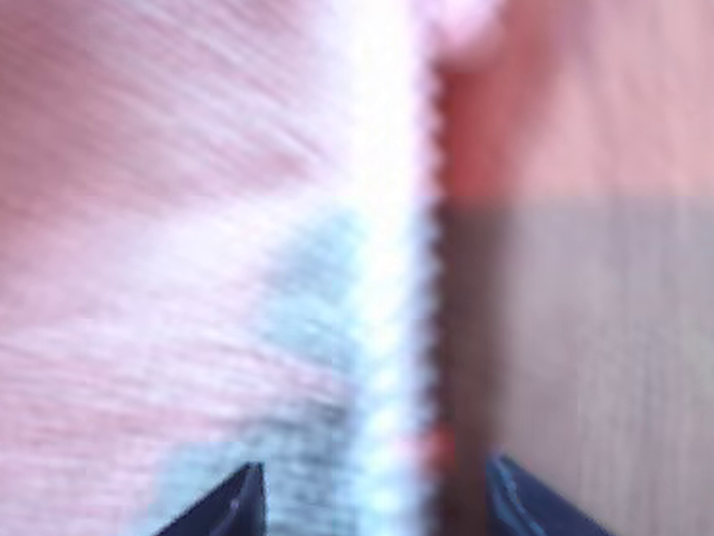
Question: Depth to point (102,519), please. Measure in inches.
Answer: 5.9 inches

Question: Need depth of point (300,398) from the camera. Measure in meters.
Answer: 0.139 meters

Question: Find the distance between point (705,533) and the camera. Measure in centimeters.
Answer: 12.0 centimeters

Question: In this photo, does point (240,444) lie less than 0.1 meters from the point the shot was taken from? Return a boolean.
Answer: false

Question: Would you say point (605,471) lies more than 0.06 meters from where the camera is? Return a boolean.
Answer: true

